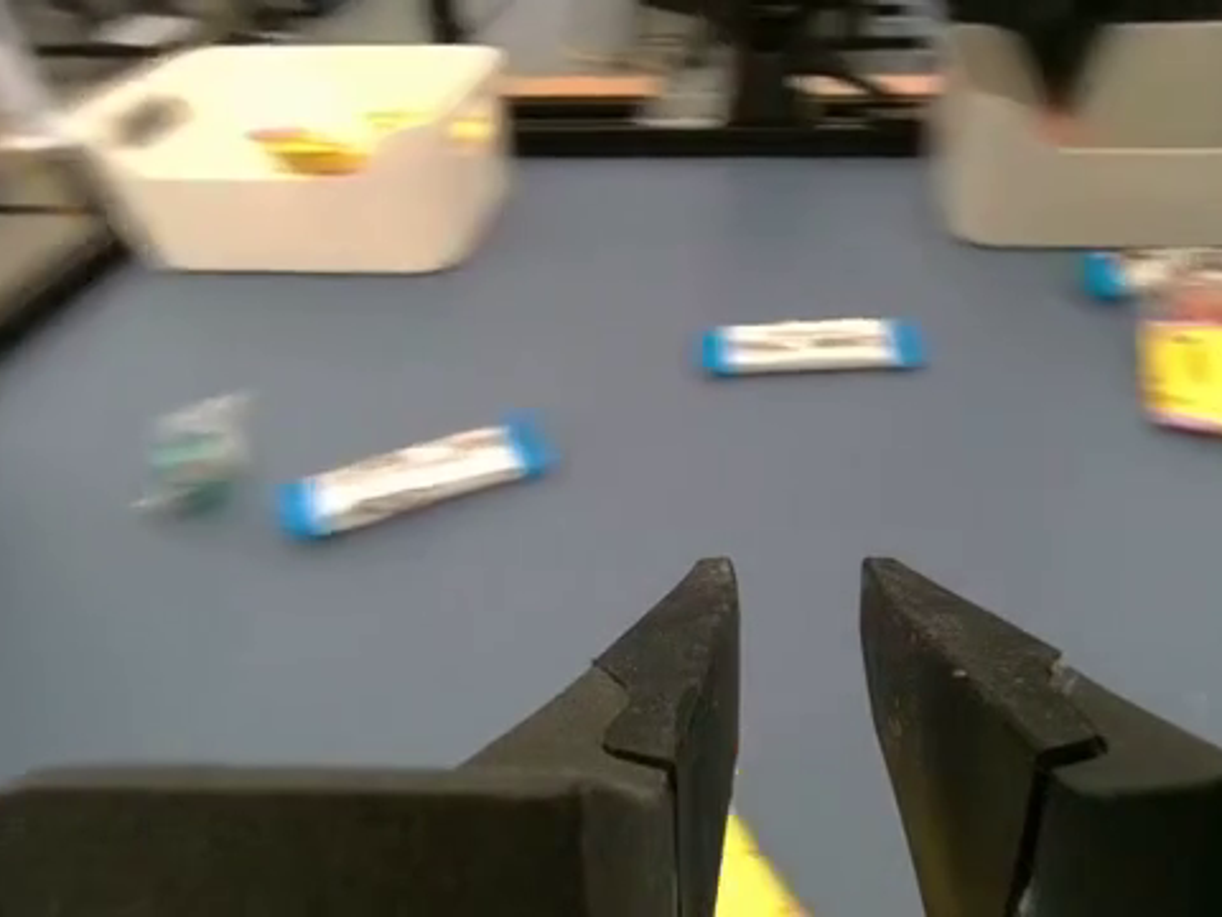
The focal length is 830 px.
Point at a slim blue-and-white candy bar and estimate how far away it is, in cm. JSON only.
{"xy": [490, 457], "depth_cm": 31.4}
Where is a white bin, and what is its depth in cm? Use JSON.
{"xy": [212, 212], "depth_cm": 42.1}
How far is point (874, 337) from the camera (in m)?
0.372
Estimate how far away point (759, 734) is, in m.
0.234
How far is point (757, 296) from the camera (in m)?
0.416
